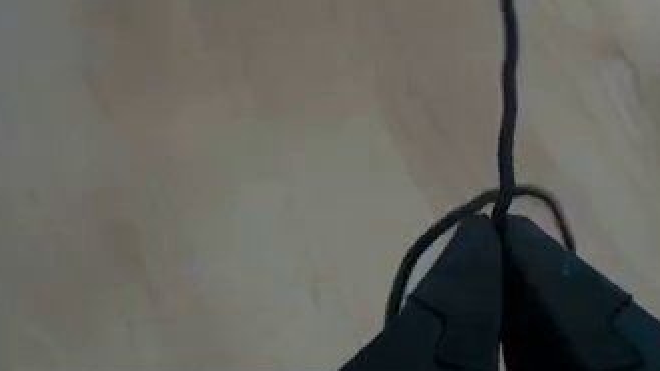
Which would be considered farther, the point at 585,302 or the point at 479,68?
the point at 479,68

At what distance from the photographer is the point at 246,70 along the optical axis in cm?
23.2

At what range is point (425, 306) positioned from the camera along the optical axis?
7.3 cm

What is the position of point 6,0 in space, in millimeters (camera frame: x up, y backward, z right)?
(69, -257, -118)

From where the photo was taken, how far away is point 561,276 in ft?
0.258

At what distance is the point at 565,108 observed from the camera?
20.8 cm

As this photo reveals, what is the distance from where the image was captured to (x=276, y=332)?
199 mm

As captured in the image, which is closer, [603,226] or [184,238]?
[603,226]

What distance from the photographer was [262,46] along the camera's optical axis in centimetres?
23.4

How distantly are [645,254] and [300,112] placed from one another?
120 mm

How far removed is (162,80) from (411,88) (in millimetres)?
87

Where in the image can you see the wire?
(503, 180)

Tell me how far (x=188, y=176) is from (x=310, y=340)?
0.067 meters

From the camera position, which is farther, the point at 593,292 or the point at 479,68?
the point at 479,68

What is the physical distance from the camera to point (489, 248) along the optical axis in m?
0.089

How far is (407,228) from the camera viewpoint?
0.667 feet

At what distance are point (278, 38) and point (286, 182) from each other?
55 millimetres

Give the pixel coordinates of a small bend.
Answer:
(443, 224)

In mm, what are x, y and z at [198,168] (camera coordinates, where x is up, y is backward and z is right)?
(6, -221, -42)
